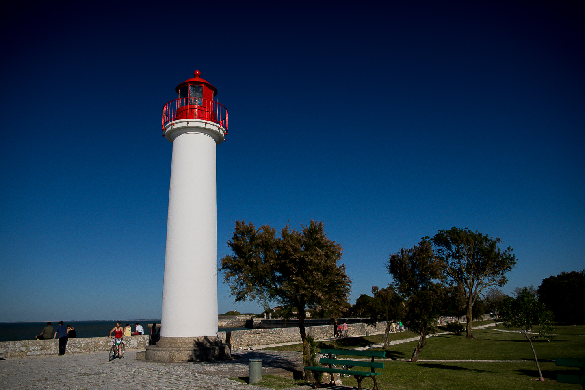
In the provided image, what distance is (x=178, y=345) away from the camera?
12828mm

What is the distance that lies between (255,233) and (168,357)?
18.3 feet

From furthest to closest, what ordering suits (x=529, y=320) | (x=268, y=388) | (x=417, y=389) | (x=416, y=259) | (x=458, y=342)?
1. (x=458, y=342)
2. (x=416, y=259)
3. (x=529, y=320)
4. (x=417, y=389)
5. (x=268, y=388)

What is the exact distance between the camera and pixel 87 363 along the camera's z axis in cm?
1254

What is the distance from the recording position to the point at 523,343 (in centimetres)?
2658

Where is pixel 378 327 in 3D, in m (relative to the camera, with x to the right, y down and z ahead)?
(9.52, 14.77, 38.41)

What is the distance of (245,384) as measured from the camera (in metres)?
8.88

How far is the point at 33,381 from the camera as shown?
30.1 feet

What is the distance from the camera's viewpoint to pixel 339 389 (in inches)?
330

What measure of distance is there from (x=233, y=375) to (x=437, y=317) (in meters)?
13.8

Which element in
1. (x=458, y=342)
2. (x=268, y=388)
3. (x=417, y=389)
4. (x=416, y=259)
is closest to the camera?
(x=268, y=388)

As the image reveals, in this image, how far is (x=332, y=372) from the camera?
28.0 ft

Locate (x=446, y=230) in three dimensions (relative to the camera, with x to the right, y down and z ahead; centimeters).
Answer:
(1737, 405, 3888)

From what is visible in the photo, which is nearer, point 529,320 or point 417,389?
point 417,389

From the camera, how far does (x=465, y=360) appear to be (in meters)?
19.1

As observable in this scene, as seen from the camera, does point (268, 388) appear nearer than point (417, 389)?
Yes

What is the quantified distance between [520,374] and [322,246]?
10183 mm

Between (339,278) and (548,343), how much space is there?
2333cm

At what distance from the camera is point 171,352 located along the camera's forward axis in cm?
1266

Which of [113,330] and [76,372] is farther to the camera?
[113,330]

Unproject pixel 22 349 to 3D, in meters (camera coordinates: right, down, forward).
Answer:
(-11.12, 6.38, 14.20)

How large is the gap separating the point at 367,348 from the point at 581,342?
15.1m

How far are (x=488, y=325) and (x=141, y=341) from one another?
184 ft
